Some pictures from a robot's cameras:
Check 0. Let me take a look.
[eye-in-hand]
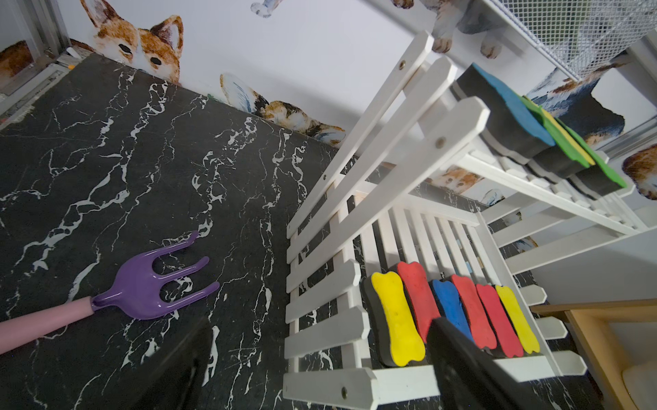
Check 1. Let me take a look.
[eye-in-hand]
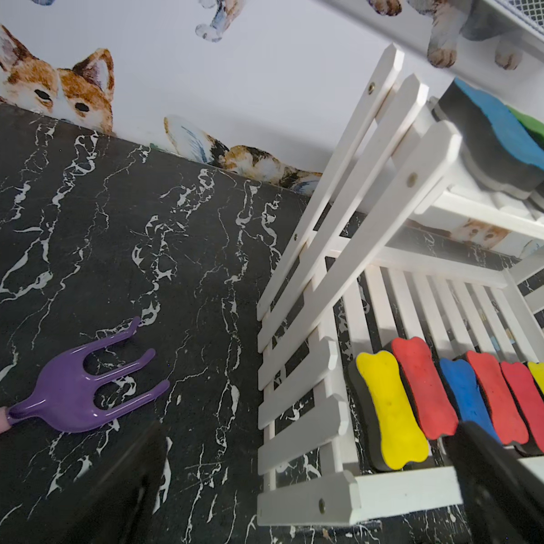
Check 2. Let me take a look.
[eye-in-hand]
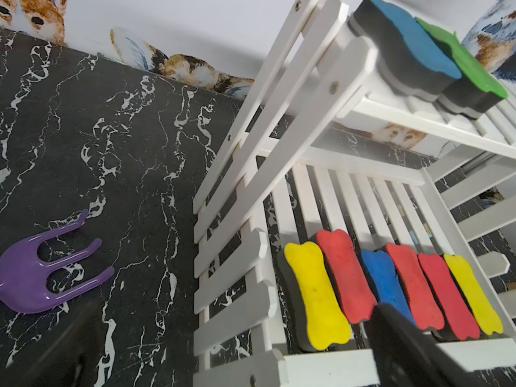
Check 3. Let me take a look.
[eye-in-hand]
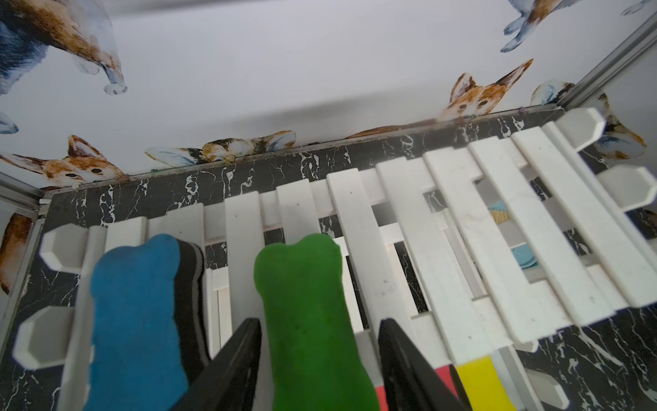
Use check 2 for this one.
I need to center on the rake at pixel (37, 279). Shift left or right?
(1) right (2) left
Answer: 2
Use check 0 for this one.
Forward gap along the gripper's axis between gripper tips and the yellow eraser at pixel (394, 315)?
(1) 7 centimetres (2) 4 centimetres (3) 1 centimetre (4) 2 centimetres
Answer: 1
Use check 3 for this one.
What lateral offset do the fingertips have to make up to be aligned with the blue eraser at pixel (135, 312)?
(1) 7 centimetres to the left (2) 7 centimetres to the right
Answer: 1
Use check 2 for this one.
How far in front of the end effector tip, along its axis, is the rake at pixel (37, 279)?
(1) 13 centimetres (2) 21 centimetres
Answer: 1
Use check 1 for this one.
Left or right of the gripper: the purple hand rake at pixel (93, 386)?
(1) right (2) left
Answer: 2
